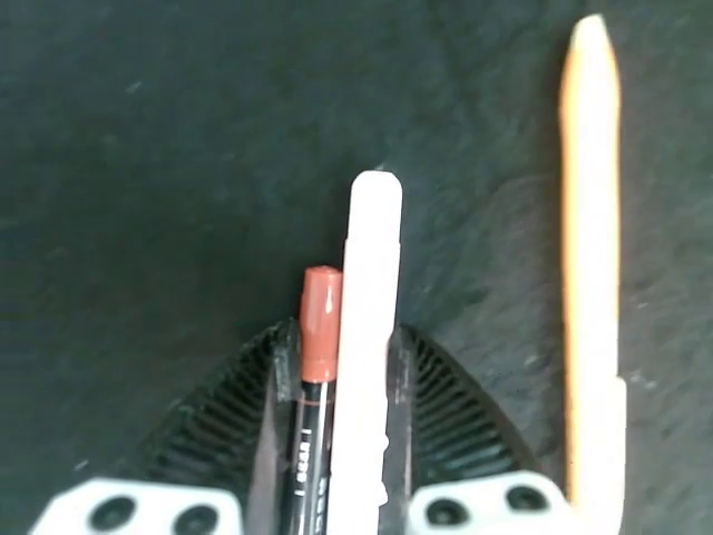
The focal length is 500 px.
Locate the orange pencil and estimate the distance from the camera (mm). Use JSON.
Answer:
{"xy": [589, 201], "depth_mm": 128}

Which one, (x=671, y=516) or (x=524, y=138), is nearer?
(x=524, y=138)

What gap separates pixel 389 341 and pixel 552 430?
0.202 feet

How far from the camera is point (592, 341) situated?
0.14m

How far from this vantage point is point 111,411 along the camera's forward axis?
12.7 centimetres

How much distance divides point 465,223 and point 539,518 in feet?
0.25

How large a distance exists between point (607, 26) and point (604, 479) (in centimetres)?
12.4

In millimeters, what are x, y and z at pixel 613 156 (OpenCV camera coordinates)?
(63, -29, 130)

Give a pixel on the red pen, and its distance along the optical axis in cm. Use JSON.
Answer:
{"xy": [319, 323], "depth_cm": 12.2}

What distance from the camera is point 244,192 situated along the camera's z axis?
0.397ft

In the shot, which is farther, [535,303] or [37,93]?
[535,303]

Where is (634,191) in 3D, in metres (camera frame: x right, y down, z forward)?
(0.072, -0.021, 0.137)

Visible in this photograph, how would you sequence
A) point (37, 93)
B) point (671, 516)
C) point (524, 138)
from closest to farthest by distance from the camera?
point (37, 93), point (524, 138), point (671, 516)

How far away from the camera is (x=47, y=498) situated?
127 millimetres

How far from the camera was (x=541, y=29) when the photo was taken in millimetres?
125

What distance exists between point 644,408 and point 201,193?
137 mm

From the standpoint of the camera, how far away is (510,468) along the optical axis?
0.09 metres

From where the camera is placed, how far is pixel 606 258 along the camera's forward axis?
13.2cm

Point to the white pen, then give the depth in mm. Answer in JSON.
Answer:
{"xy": [370, 258], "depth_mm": 125}

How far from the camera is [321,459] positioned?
12.4 cm
